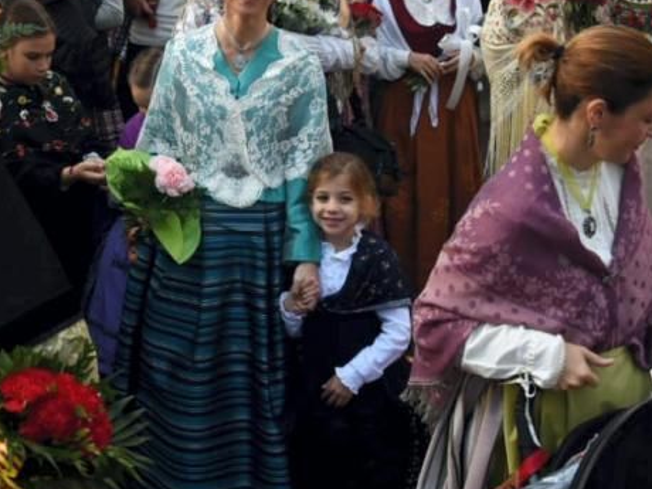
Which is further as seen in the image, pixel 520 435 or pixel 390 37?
pixel 390 37

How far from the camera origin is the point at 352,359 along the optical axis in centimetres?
418

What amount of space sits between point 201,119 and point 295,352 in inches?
34.3

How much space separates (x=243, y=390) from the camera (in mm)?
4268

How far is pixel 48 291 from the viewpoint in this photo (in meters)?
2.61

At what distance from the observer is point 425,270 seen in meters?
6.29

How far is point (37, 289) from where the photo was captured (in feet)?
8.48

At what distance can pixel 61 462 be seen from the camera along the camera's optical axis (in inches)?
99.6

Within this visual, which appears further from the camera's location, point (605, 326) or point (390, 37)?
point (390, 37)

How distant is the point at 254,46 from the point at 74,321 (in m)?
1.82

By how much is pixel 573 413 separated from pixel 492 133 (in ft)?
11.1

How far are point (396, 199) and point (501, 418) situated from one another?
3.18 metres

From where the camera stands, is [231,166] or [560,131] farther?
[231,166]

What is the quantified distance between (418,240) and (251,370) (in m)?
2.20

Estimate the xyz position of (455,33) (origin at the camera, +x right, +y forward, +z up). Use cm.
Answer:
(68, 634, 111)

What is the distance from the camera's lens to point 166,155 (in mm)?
4285

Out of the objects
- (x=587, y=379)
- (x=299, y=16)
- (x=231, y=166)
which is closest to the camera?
(x=587, y=379)

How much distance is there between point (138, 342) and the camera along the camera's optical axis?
4.37m

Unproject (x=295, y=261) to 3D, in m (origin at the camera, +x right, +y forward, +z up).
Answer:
(-0.11, 4.21, -0.06)

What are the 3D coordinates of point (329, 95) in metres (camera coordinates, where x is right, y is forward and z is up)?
(0.02, 5.75, 0.71)

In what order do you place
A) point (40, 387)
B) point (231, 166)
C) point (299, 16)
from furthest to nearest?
point (299, 16) → point (231, 166) → point (40, 387)

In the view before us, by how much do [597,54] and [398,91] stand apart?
11.0 ft

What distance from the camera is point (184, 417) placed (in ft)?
14.1
